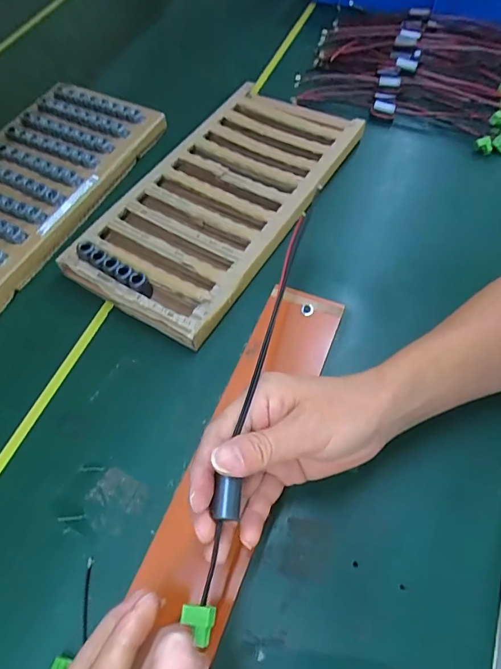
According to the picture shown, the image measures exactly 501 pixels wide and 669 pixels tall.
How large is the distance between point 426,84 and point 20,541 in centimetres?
68.3

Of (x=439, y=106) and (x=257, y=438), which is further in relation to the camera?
(x=439, y=106)

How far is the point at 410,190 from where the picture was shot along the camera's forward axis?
0.54 meters

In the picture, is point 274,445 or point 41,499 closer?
point 274,445

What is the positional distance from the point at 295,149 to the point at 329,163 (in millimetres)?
46

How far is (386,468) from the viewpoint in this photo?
0.33 metres

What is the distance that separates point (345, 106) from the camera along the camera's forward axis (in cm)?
58.4

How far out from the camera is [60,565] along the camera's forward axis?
0.33 meters

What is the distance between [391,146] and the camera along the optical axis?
565 millimetres

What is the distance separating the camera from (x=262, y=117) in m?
0.56

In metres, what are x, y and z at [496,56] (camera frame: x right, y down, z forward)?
(0.332, -0.375, 0.586)

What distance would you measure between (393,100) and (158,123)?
1.012 ft

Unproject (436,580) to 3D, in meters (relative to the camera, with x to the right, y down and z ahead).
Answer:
(0.134, 0.177, 0.313)

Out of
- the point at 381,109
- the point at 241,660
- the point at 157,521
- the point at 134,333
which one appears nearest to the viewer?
the point at 241,660

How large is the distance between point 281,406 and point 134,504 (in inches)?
6.33

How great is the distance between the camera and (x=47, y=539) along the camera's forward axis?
0.34 metres

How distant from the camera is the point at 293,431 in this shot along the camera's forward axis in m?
0.26

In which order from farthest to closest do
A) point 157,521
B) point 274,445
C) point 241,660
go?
1. point 157,521
2. point 241,660
3. point 274,445

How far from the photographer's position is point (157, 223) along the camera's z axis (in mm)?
470

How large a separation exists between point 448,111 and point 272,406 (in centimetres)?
50.9

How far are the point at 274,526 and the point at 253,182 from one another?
1.175 ft

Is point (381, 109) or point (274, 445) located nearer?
point (274, 445)

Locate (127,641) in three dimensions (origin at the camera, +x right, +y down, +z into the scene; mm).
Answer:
(-60, 150, 212)
